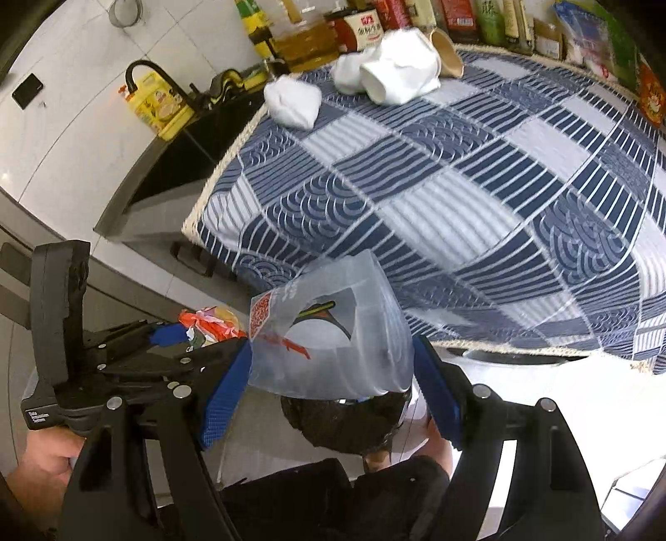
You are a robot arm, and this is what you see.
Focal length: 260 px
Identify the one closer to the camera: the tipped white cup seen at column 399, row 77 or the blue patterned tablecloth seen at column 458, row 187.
the blue patterned tablecloth

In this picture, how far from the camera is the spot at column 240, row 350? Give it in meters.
0.099m

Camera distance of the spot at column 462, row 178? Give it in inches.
6.5in

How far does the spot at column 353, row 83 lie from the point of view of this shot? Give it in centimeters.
24.7cm

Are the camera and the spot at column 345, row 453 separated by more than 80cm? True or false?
false

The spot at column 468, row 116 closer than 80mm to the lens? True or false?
false

